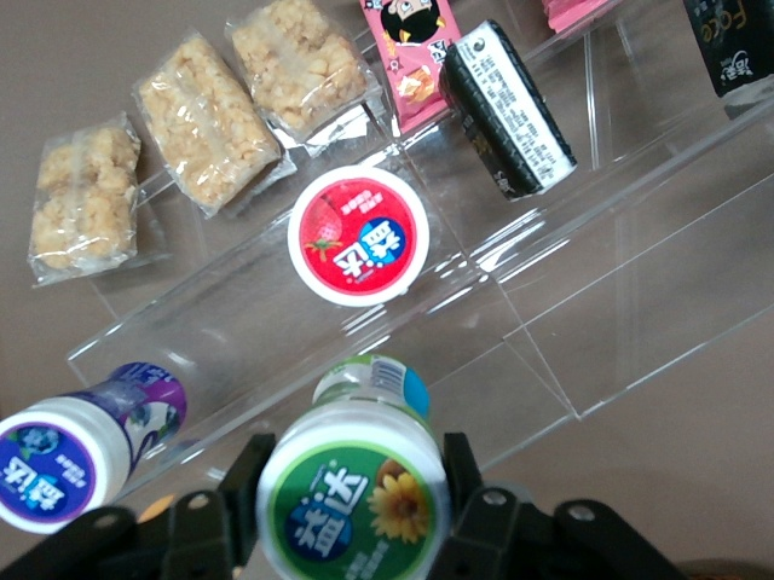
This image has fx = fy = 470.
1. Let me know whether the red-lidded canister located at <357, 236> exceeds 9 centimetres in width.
nope
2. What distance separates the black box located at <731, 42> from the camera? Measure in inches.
Its depth is about 8.5 inches.
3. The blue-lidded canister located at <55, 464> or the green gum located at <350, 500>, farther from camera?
The blue-lidded canister is the farther one.
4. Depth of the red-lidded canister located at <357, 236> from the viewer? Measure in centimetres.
Maybe 17.9 centimetres.
